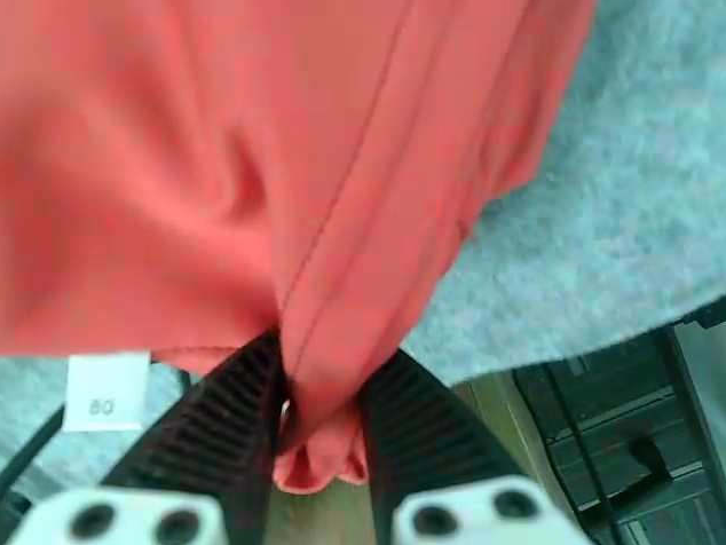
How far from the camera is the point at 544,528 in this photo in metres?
0.073

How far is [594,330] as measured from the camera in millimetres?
131

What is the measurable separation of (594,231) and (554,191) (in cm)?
1.4

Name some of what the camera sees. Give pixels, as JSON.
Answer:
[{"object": "red shirt", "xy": [261, 170]}]

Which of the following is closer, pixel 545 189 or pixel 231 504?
pixel 231 504

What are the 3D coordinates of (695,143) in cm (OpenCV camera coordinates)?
(7.0, -2.7, 11.0)

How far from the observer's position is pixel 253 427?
93 millimetres

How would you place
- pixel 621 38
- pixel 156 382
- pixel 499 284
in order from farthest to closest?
pixel 156 382
pixel 499 284
pixel 621 38

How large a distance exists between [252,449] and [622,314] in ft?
0.305

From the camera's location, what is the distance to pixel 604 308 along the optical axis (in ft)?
0.419

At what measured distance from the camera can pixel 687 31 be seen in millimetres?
100

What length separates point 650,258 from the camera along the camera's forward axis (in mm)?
121

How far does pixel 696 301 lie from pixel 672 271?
12 mm

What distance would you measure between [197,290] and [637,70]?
10.4 cm

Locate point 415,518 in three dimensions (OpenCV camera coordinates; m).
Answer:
(0.007, 0.035, 0.075)

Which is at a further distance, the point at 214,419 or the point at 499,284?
the point at 499,284

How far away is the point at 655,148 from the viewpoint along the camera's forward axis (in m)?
0.110

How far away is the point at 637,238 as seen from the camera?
120 mm
